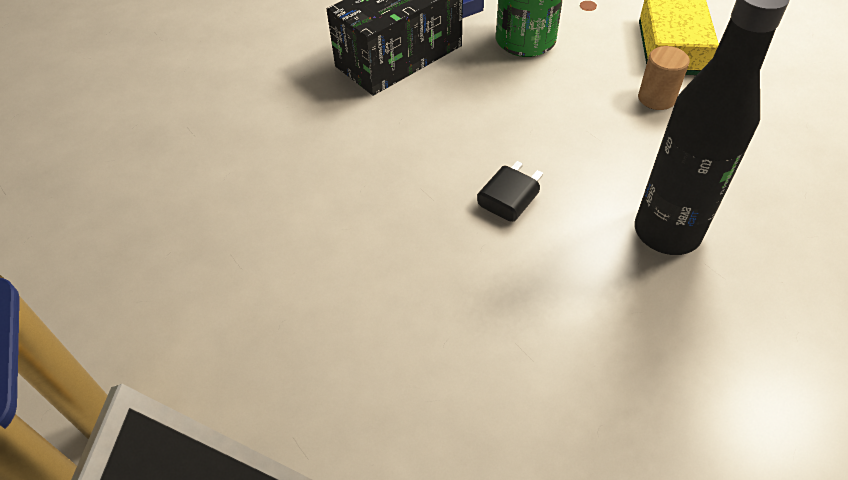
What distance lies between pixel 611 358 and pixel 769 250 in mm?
185

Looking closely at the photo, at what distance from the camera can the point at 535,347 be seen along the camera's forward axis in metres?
0.53

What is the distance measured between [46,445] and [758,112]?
0.49 meters

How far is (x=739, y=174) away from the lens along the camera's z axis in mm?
644

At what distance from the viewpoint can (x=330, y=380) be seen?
52.0cm

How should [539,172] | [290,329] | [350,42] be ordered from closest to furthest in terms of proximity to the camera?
1. [290,329]
2. [539,172]
3. [350,42]

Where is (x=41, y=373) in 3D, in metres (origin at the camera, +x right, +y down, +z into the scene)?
(-0.229, 0.080, 0.405)

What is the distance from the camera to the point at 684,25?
0.73 metres

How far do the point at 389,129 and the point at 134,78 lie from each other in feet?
0.99

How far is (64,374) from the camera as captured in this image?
0.42 meters

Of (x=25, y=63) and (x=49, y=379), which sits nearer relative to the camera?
(x=49, y=379)

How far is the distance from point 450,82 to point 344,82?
116 mm

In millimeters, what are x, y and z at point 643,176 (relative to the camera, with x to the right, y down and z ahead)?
(209, -61, 645)

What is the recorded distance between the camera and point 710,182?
0.52m

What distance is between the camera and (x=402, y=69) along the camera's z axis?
2.403 feet

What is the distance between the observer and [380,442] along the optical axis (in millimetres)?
489

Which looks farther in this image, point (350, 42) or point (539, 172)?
point (350, 42)

